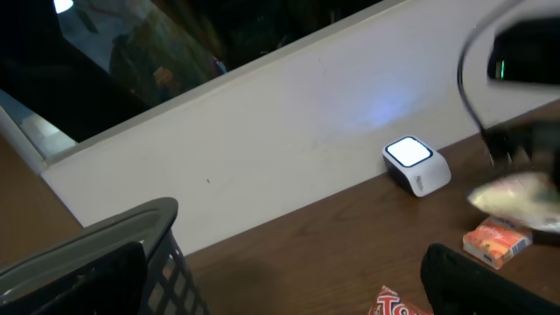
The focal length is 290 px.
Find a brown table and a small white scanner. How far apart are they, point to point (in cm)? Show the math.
Brown table: at (332, 255), depth ≈ 53.5 cm
Small white scanner: at (417, 164), depth ≈ 56.4 cm
Difference across the image ≈ 24.3 cm
Depth difference = 56.4 - 53.5 = 2.9 cm
Total distance = √(difference across the image² + depth difference²) = √(24.3² + 2.9²) = 24.5 cm
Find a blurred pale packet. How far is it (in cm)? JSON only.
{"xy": [516, 197], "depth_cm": 34.7}
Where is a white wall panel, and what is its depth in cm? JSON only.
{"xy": [289, 131], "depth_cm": 65.9}
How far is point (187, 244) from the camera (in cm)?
74.1
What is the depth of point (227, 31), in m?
0.666
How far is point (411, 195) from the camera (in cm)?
59.3
